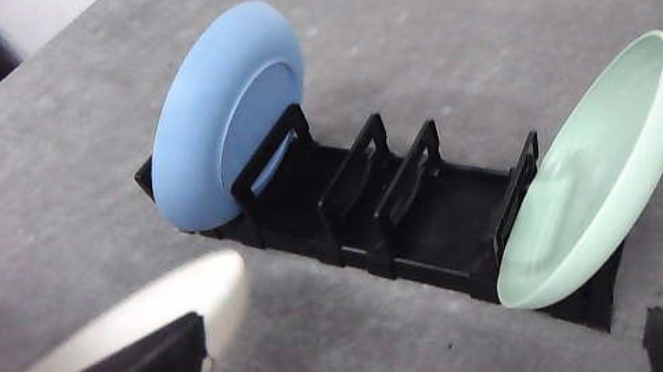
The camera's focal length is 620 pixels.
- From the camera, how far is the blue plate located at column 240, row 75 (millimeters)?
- 460 millimeters
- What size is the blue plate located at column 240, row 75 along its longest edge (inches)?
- 7.2 inches
